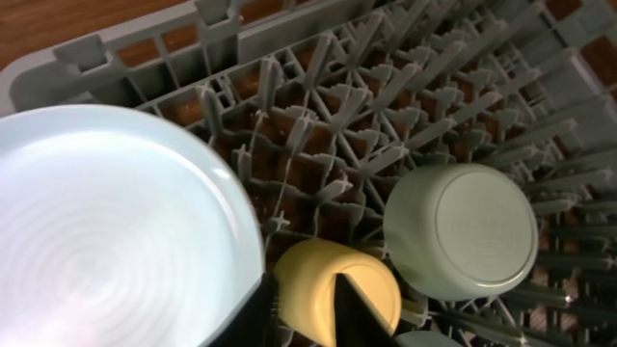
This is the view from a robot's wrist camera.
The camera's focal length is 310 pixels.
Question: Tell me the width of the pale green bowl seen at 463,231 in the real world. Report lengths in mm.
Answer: The width across the pale green bowl seen at 463,231 works out to 114 millimetres.

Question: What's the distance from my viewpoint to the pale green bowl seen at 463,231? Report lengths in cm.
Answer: The range from the camera to the pale green bowl seen at 463,231 is 22.2 centimetres.

